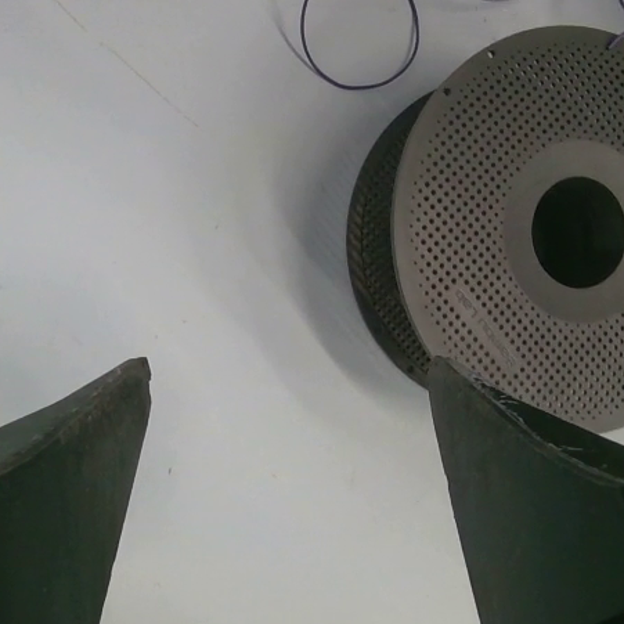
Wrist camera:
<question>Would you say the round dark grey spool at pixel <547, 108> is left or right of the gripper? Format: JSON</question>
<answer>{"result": "right"}</answer>
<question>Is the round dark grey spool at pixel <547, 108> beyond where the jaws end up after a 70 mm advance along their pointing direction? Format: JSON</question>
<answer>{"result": true}</answer>
